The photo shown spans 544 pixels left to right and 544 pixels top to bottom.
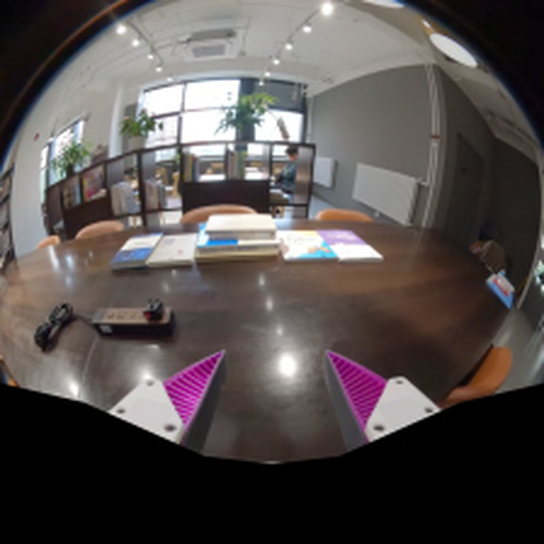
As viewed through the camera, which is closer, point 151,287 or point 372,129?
point 151,287

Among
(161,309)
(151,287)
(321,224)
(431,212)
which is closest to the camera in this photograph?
(161,309)

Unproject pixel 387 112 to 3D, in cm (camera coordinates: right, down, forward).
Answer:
(190.3, -262.3, 233.2)

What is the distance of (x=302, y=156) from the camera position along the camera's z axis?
1.989 metres

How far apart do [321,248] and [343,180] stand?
4.165 meters

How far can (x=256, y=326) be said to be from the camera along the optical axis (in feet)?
1.470

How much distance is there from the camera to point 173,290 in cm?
53.2

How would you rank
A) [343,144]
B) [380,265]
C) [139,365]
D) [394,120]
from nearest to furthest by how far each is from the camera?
[139,365] < [380,265] < [394,120] < [343,144]

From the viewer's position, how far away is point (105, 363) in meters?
0.301

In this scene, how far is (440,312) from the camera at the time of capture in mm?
492

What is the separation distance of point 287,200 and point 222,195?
613 millimetres

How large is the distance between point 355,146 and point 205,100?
4.422m

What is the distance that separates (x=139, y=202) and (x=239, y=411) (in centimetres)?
192.9

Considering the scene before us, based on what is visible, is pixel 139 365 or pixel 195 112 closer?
pixel 139 365

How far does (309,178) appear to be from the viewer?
1870 mm

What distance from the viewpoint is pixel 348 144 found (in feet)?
12.117

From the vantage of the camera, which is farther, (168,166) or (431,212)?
(168,166)

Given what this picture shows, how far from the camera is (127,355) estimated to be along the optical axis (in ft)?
1.092

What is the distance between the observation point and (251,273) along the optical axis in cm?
62.6

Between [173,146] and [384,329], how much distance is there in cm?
193.5

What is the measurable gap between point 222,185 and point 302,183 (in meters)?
0.859

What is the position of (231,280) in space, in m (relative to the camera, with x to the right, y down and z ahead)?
(-0.113, 0.026, 0.589)

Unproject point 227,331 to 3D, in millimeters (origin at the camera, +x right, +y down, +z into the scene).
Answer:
(-96, 127, 429)
